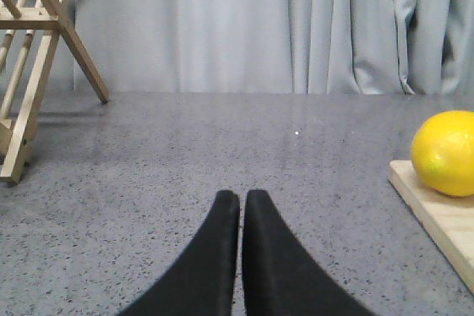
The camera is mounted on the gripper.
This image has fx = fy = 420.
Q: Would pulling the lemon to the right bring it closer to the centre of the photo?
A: No
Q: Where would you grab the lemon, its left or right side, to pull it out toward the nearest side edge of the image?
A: Right
